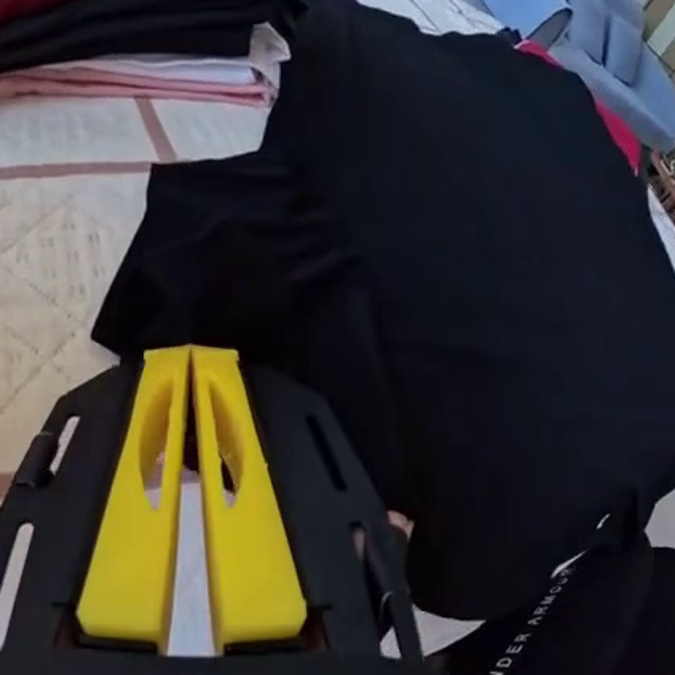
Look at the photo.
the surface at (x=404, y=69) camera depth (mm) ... 521
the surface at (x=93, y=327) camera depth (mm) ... 199
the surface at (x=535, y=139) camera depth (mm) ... 570
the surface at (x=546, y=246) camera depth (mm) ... 442
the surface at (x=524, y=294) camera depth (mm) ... 383
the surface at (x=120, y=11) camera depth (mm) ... 237
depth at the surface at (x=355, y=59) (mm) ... 466
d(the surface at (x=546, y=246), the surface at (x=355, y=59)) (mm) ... 282
